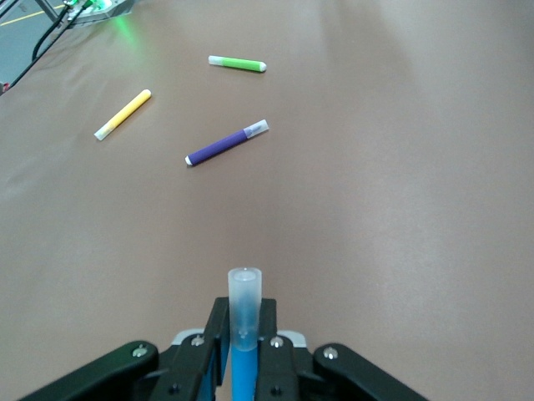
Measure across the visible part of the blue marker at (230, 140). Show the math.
Actual size ≈ 13.2 cm
Opposite edges: (186, 162), (266, 123)
Apparent size = sqrt((266 - 186)^2 + (162 - 123)^2) = 89 px
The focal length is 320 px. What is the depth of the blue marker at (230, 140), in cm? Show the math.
Depth = focal length * actual size / apparent size = 320 * 13.2 / 89 = 47.5 cm
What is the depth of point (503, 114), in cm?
38.5
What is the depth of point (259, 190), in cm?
42.2
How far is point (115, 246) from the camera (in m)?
0.436
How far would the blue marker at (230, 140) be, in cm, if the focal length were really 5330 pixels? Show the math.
Depth = focal length * actual size / apparent size = 5330 * 13.2 / 89 = 790.5 cm
